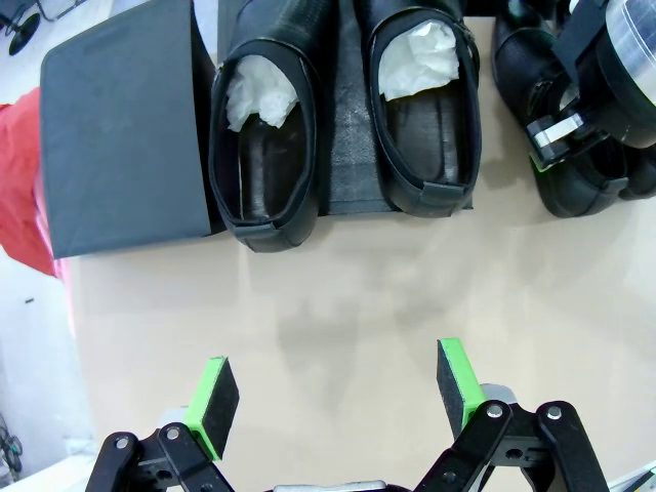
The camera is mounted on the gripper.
Input: Based on this photo, what's the distance between pixel [60, 407] and the stand at pixel [123, 144] (cm)? Number only.
Output: 180.1
Input: Next, the distance between pixel [63, 440] and pixel [62, 31]. [cm] Number only.
Output: 244.4
Input: What's nearer the camera in this picture, pixel [141, 155] or pixel [62, 31]?
Output: pixel [141, 155]
